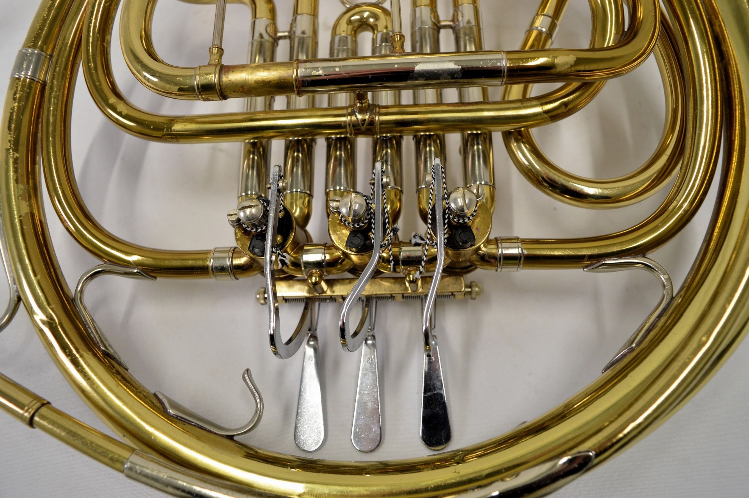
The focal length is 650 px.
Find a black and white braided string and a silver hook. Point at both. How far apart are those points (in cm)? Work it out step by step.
Black and white braided string: pixel (429, 218), depth ≈ 26.5 cm
Silver hook: pixel (440, 254), depth ≈ 24.6 cm
Gap in the image plane ≈ 1.5 cm
Depth gap = 26.5 - 24.6 = 1.9 cm
Total distance = √(gap in the image plane² + depth gap²) = √(1.5² + 1.9²) = 2.4 cm
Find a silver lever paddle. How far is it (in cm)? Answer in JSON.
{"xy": [432, 354], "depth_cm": 30.5}
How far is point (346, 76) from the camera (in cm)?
27.8
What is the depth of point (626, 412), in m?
0.247
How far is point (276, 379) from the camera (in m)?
0.315
